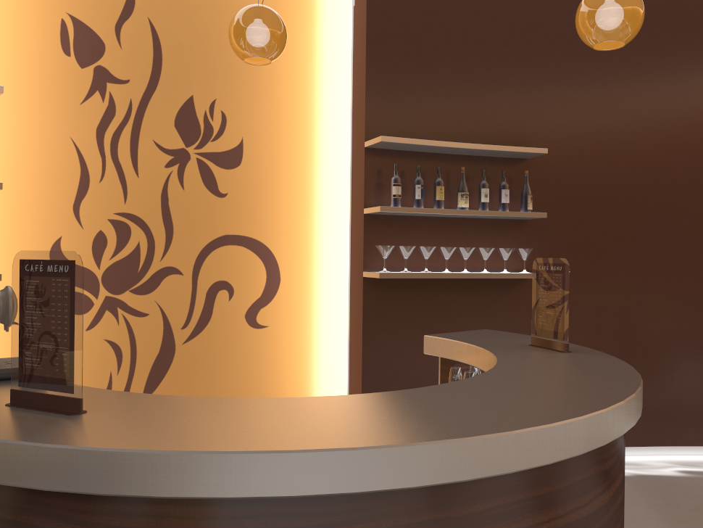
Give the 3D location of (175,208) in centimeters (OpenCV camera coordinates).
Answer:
(-121, -38, 440)

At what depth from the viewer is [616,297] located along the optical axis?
15.9 feet

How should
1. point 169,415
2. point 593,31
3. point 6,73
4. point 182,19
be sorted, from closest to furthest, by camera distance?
point 169,415 → point 593,31 → point 6,73 → point 182,19

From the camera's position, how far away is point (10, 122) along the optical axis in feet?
12.7

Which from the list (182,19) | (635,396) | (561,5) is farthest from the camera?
(561,5)

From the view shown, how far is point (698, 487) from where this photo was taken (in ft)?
14.1

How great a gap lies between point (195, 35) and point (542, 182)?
8.84ft

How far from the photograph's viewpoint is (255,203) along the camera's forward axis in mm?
4708

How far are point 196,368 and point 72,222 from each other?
128cm

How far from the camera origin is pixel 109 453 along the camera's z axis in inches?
52.9

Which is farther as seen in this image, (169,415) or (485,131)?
(485,131)

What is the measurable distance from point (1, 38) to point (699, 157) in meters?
4.89

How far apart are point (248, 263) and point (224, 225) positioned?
0.33 metres

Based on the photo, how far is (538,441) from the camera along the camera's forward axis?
1.57m

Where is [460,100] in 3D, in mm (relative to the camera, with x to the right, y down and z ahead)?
(773, -1159, 4554)

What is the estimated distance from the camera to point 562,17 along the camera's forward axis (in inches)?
187

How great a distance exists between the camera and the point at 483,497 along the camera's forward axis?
1553 mm

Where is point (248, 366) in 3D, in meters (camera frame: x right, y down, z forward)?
(-0.76, 0.75, 4.70)

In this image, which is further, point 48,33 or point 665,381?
point 665,381

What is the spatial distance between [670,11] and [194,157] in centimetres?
372

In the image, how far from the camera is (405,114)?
4410mm

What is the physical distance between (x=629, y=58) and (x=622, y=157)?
743 mm

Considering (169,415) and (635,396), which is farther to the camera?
(635,396)
